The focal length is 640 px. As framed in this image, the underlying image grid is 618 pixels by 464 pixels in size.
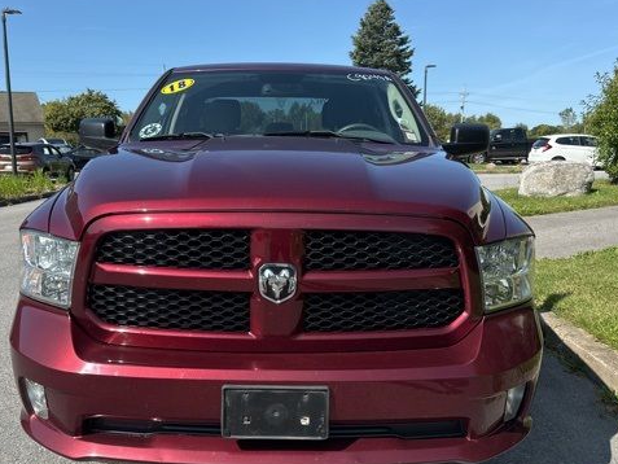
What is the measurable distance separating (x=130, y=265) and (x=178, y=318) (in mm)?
247

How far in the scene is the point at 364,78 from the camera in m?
4.19

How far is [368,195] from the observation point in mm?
2267

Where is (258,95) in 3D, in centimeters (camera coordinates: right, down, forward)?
(-31, -84, 393)

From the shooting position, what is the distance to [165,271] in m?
2.17

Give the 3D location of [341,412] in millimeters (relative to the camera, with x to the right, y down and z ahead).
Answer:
(107, 599, 2138)

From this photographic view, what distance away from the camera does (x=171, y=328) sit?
7.24 feet

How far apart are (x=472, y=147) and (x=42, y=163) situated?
2511cm

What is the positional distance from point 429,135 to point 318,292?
72.6 inches

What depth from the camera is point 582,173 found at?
42.9 ft

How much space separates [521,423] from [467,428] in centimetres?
30

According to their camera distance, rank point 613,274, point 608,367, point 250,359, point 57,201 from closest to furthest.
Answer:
point 250,359 < point 57,201 < point 608,367 < point 613,274

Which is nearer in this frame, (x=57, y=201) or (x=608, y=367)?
(x=57, y=201)

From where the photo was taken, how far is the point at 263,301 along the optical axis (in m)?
2.16

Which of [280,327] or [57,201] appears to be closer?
[280,327]

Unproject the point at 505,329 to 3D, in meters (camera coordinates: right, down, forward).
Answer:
(0.71, 0.35, 2.34)

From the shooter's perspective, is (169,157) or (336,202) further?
(169,157)

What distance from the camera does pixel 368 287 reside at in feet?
7.20

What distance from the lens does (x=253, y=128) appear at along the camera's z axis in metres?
3.58

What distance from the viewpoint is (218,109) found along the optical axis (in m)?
3.72

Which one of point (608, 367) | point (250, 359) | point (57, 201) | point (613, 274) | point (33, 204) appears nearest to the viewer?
point (250, 359)

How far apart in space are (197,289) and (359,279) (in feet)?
1.80

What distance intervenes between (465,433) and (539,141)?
27062mm
